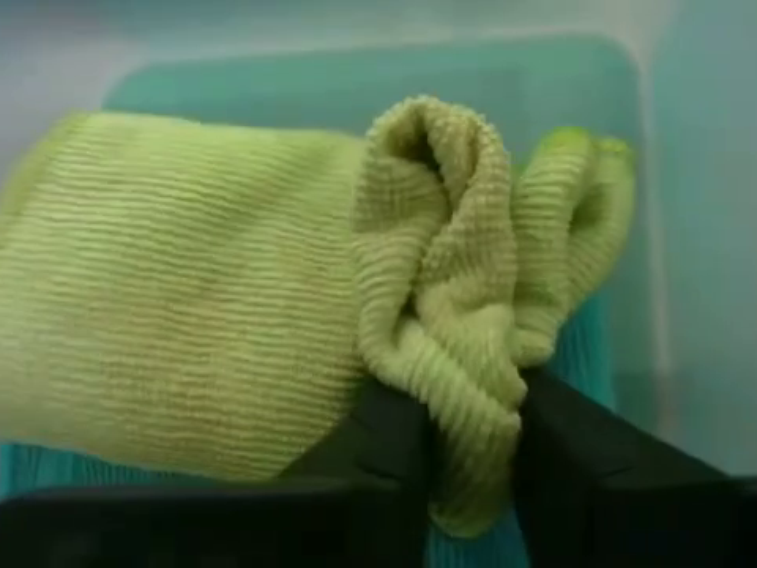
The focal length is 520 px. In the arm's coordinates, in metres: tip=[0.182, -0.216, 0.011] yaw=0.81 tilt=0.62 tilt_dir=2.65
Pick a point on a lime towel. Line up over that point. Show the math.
Lime towel: pixel (466, 300)
Where the gripper would land: (474, 368)
Error right in the image ~ 0.001 m
Error up in the image ~ 0.011 m
Image right, in the arm's axes = (cos(yaw), sin(yaw)) = (cos(0.81), sin(0.81)) = (0.689, 0.724)
Image up, in the arm's axes = (-sin(yaw), cos(yaw)) = (-0.724, 0.689)
Move = error right * image right + error up * image up = 0.001 * (0.689, 0.724) + 0.011 * (-0.724, 0.689) = (-0.007, 0.008) m
Target = tip + move = (0.182, -0.216) + (-0.007, 0.008) = (0.175, -0.208) m
Distance to move = sqrt((-0.007)**2 + 0.008**2) = 0.011 m
Lined up before moving (within 0.02 m)? 0.011 < 0.02, so yes
